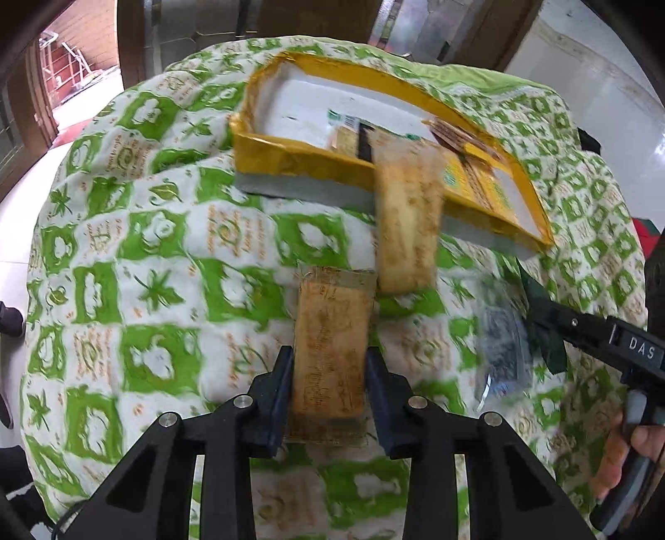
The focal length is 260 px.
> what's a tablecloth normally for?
It covers a table to protect it or make it look nicer.
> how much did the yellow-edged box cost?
Can't tell from the photo.
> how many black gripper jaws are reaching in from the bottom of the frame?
Two black jaws are reaching in.
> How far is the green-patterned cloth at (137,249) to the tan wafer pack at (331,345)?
~0.115 metres
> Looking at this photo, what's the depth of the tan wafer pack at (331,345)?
~0.110 metres
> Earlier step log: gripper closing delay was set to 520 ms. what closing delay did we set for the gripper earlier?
It was set to 520 ms.
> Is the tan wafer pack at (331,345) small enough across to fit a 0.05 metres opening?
yes
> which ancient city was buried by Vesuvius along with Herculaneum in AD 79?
Pompeii was buried in that eruption.
